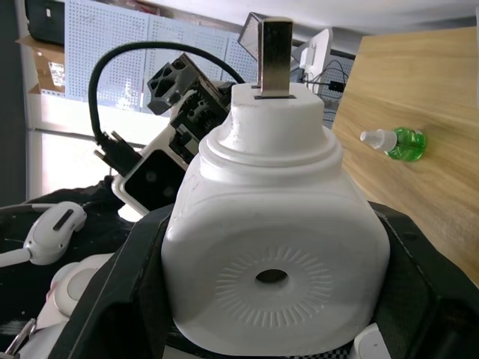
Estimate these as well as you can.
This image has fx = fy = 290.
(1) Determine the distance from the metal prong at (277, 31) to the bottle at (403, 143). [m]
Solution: It comes to 0.400 metres.
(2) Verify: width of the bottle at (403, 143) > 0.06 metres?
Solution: no
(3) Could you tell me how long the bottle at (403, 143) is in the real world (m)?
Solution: Probably 0.095 metres.
